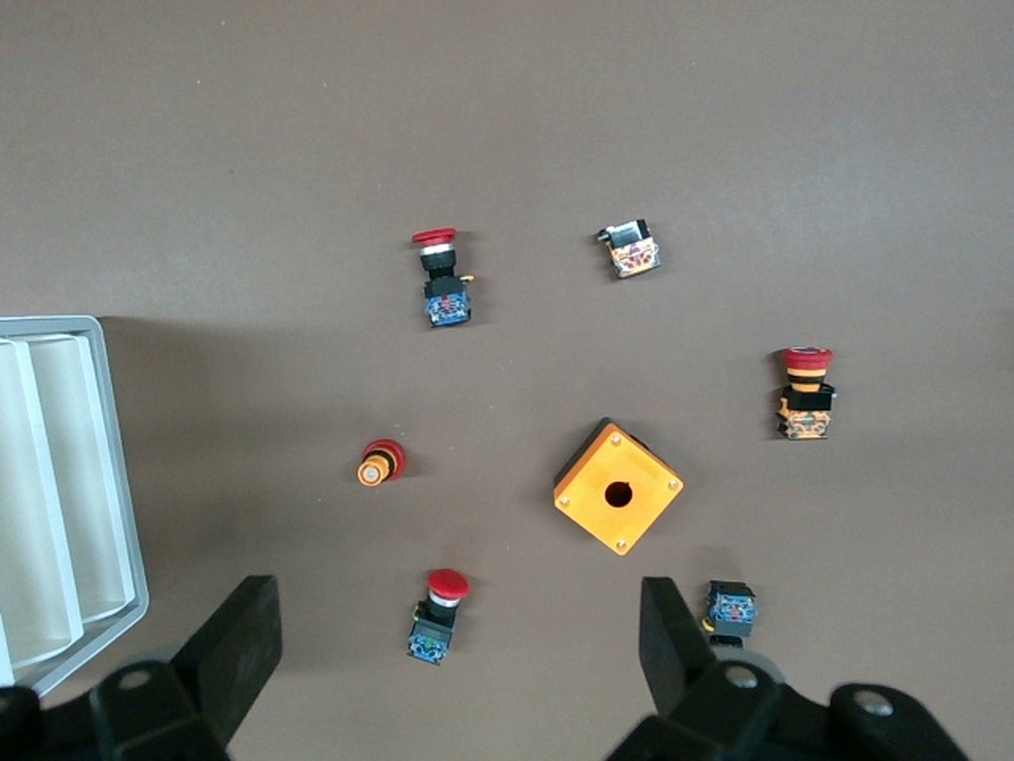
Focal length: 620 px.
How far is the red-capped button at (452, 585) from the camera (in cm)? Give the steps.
True size ≈ 3.6 cm
Opposite edges: (428, 585), (468, 585)
Apparent size = 468 - 428 = 40 px
Depth = focal length · true size / apparent size = 620 · 3.6 / 40 = 55.8 cm
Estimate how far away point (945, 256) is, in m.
0.507
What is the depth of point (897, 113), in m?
0.492
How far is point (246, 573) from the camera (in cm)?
57.9
